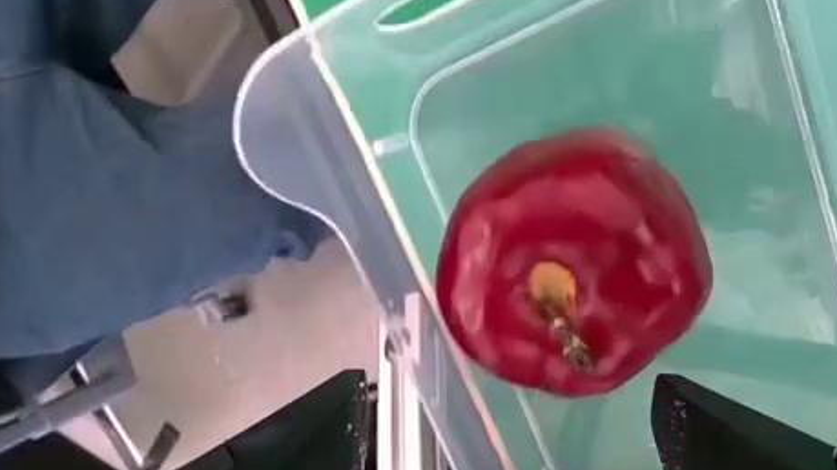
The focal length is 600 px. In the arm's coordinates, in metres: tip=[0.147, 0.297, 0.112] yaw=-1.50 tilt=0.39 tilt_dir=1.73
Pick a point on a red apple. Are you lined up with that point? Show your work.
Red apple: at (575, 263)
Going straight down, the gripper lands at: (550, 347)
Gap right in the picture ~ 0.003 m
Gap up in the picture ~ 0.019 m
Picture right, in the arm's axes = (cos(yaw), sin(yaw)) = (cos(-1.50), sin(-1.50)) = (0.071, -0.997)
Picture up, in the arm's axes = (-sin(yaw), cos(yaw)) = (0.997, 0.071)
Move = gap right * picture right + gap up * picture up = 0.003 * (0.071, -0.997) + 0.019 * (0.997, 0.071) = (0.019, -0.002) m
Goal = tip + move = (0.147, 0.297) + (0.019, -0.002) = (0.166, 0.295) m
Distance to move = sqrt(0.019**2 + (-0.002)**2) = 0.019 m
Lined up (within 0.02 m)? 0.019 < 0.02, so yes
